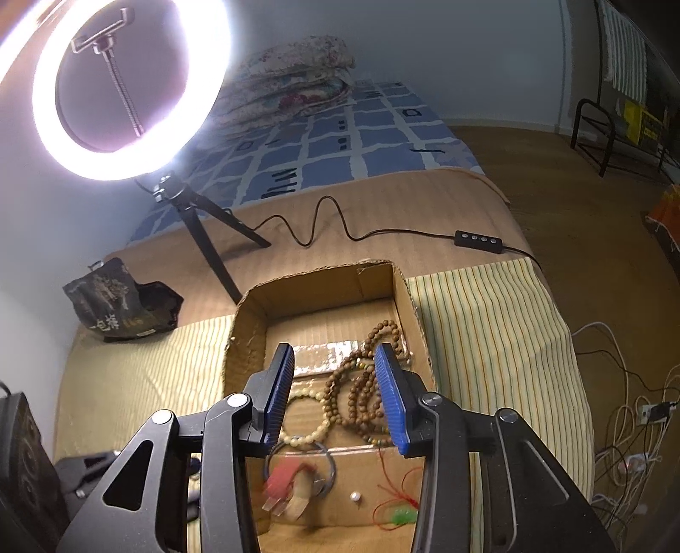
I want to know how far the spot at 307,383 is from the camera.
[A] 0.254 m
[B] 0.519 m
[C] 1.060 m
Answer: [A] 0.254 m
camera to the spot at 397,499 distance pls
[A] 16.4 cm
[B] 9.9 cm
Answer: [A] 16.4 cm
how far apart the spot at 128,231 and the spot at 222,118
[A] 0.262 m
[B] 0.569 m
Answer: [B] 0.569 m
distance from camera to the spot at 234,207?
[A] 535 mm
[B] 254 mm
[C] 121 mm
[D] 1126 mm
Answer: [A] 535 mm
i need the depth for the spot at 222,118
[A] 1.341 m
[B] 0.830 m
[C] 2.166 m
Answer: [B] 0.830 m
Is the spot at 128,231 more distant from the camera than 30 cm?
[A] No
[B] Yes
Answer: [B] Yes
